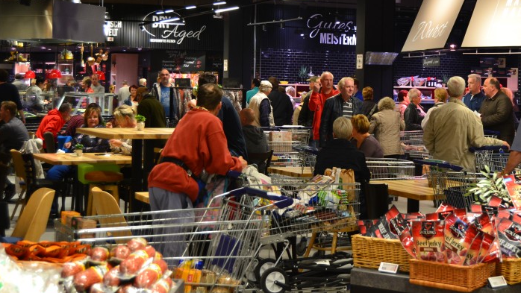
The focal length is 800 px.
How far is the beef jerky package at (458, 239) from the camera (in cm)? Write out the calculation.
Edges: (458, 216), (458, 265)
Real size ≈ 21.3 cm
Apparent size = 265 − 216 = 49 px
Depth = focal length × real size / apparent size = 800 × 21.3 / 49 = 347.8 cm
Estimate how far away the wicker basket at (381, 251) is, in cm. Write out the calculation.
Edges: (351, 250), (410, 256)
Real size ≈ 27.5 cm
Apparent size = √((410 − 351)² + (256 − 250)²) = 59 px
Depth = focal length × real size / apparent size = 800 × 27.5 / 59 = 372.9 cm
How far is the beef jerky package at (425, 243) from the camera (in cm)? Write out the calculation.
Edges: (427, 220), (427, 261)
Real size ≈ 18.1 cm
Apparent size = 261 − 220 = 41 px
Depth = focal length × real size / apparent size = 800 × 18.1 / 41 = 353.2 cm
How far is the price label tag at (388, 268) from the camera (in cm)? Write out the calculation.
Edges: (378, 266), (398, 269)
Real size ≈ 9.3 cm
Apparent size = √((398 − 378)² + (269 − 266)²) = 20 px
Depth = focal length × real size / apparent size = 800 × 9.3 / 20 = 372.0 cm
